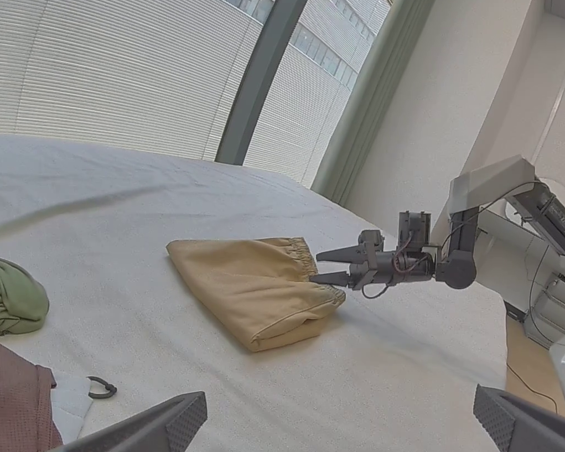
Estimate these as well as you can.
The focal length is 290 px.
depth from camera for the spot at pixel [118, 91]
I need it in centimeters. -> 111.7 centimeters
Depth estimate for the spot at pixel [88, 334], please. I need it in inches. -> 11.1 inches
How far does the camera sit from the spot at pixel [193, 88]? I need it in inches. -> 53.8 inches
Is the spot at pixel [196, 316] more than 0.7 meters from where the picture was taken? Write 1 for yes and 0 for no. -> 0
